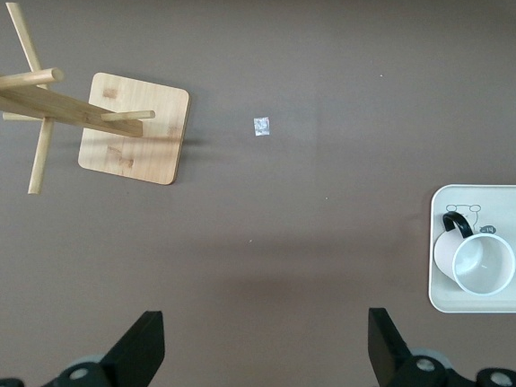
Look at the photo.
Q1. Need to align with the small scrap seen at column 262, row 126: what's my horizontal and vertical correction?
1. 3.6 centimeters to the right and 12.5 centimeters up 2. 3.6 centimeters to the left and 12.5 centimeters up 3. 3.6 centimeters to the left and 12.5 centimeters down 4. 3.6 centimeters to the right and 12.5 centimeters down
A1. 2

Q2. Would the small scrap seen at column 262, row 126 remain out ahead of the end effector after it moves 70 centimeters forward?
1. No 2. Yes
A2. 1

